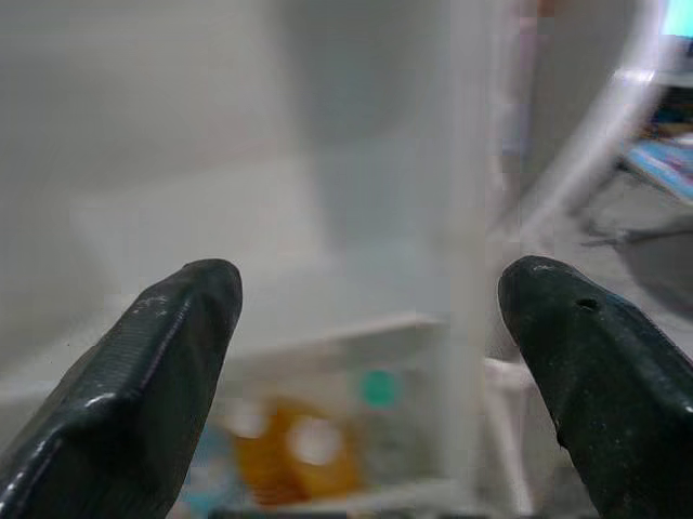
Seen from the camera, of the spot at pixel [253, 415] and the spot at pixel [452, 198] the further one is the spot at pixel [253, 415].
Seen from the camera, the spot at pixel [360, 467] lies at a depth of 43.6 cm.
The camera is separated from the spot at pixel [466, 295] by 30.2 cm.
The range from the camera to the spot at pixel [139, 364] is 6.1 cm.
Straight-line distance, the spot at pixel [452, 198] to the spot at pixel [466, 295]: 7.0 cm.
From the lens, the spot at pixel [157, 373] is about 6.2 cm away.
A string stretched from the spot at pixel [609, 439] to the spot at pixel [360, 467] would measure 41.2 cm.
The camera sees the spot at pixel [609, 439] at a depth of 6.7 cm.
